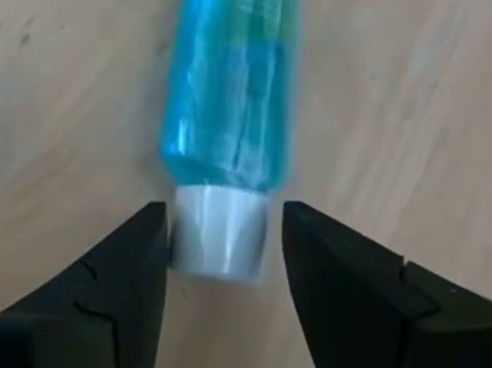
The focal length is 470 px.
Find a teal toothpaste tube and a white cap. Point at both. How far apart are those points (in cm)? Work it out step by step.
Teal toothpaste tube: pixel (230, 48), depth ~ 10.5 cm
White cap: pixel (219, 232), depth ~ 10.2 cm
Gap in the image plane ~ 4.1 cm
Depth gap = 10.5 - 10.2 = 0.3 cm
Straight-line distance = sqrt(gap in the image plane**2 + depth gap**2) = sqrt(4.1**2 + 0.3**2) = 4.1 cm
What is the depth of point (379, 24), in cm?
15.2
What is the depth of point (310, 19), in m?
0.147
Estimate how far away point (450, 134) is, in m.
0.147
